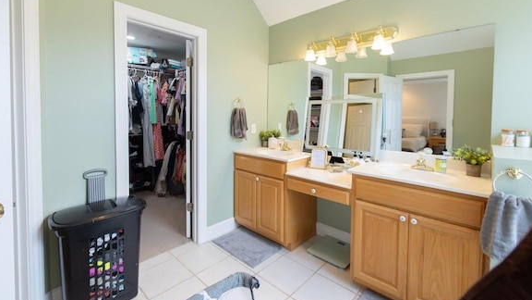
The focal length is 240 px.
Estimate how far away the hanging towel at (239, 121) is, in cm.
273.6
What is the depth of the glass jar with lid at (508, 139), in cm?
159.5
